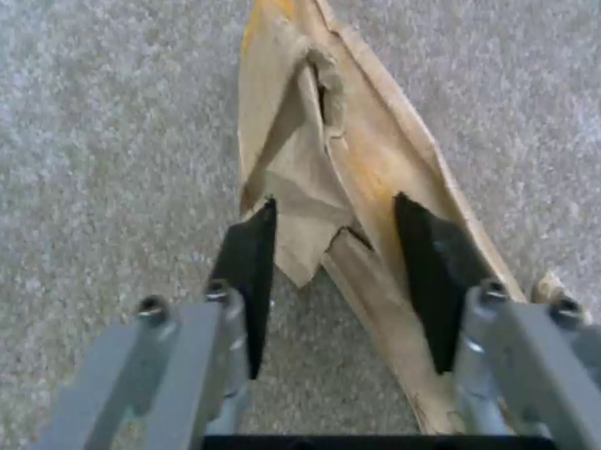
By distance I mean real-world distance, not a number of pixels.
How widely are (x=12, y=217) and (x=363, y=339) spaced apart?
15.2 centimetres

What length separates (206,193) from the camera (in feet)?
0.477

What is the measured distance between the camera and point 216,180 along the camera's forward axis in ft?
0.482

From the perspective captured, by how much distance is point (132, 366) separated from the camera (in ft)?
0.221

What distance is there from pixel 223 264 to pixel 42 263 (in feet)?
0.311

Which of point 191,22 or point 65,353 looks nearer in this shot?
point 65,353

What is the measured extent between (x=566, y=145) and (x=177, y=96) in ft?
0.664

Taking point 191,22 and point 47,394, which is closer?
point 47,394

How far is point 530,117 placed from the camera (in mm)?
171

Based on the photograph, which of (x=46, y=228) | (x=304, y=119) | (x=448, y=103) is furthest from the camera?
(x=448, y=103)

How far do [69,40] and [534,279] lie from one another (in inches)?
9.32

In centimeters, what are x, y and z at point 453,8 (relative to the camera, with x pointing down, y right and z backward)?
(-9.0, 8.5, -17.7)

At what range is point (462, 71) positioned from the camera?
0.171 meters

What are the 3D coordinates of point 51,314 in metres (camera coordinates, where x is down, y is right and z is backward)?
(0.027, -0.100, -0.131)

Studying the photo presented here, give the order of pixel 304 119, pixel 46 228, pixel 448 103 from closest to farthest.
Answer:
pixel 304 119
pixel 46 228
pixel 448 103

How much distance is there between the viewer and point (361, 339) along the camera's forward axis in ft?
0.465

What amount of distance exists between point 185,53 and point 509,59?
17.2 centimetres

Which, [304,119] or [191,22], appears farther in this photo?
[191,22]

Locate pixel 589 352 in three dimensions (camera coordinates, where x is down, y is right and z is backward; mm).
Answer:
(21, 62, -68)

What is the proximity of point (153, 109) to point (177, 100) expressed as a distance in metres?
0.011

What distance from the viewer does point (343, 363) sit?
0.456 ft

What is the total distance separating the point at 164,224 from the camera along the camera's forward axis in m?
0.141

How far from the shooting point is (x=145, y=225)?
0.460 feet
